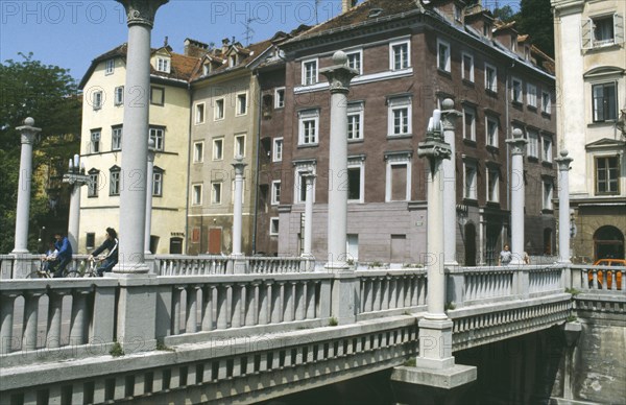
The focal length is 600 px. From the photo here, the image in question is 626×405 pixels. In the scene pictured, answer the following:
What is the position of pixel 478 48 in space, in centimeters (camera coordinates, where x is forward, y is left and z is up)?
(3853, -1067, 993)

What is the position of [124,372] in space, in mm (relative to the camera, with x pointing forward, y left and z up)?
(6484, 2046, -1842)

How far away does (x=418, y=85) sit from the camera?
33.8m

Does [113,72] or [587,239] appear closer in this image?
[587,239]

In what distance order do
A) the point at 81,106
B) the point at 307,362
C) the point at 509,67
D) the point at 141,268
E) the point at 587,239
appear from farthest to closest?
the point at 81,106 > the point at 509,67 > the point at 587,239 > the point at 307,362 > the point at 141,268

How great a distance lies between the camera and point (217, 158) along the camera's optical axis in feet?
155

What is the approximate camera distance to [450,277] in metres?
12.5

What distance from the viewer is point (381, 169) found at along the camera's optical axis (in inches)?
1379

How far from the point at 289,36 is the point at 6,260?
33.9 metres

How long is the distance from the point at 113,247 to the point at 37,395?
6827mm

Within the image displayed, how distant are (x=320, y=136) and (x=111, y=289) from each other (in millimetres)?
31727

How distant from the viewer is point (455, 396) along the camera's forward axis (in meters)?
10.2

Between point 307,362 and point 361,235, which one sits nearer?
point 307,362

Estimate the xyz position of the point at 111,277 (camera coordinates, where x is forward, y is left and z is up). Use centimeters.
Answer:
(701, 237, -88)

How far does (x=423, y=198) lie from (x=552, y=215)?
17535mm

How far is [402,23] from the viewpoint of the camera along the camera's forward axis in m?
34.2

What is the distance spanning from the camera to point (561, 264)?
1870 cm

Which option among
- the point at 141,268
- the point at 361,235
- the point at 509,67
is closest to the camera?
the point at 141,268

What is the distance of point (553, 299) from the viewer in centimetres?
1709

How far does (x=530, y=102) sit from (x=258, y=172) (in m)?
20.8

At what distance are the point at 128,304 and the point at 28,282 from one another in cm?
113

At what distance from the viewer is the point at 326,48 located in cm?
3781

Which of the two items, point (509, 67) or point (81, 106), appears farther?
point (81, 106)
